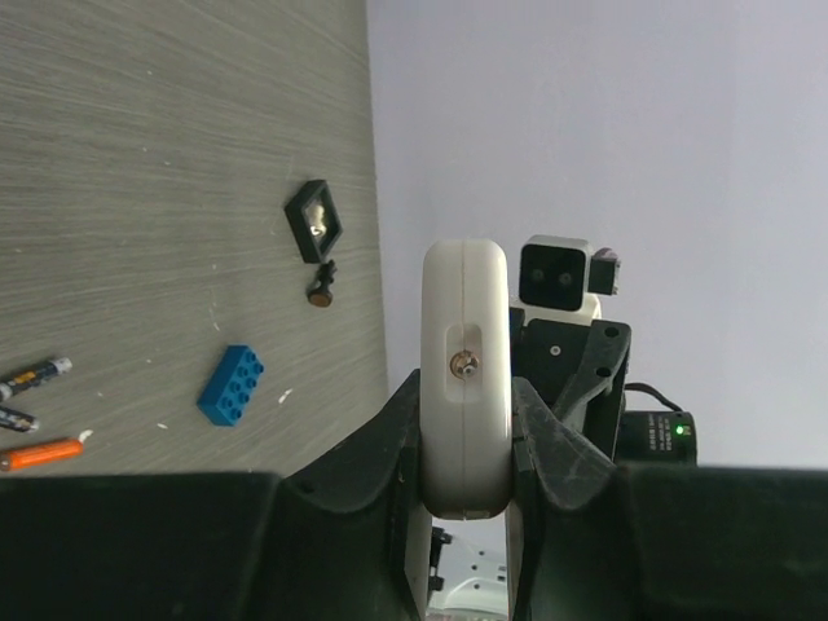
Operator: how wide would u say the blue studded block is
[a] 2.2cm [b] 10.1cm [c] 3.6cm [d] 6.0cm
Robot: c
Operator: How long is the blue studded block, as best you can tell?
[a] 6.5cm [b] 9.3cm
Robot: a
Operator: which of the blue studded block and the orange battery does the camera see from farther away
[a] the blue studded block [b] the orange battery
Robot: a
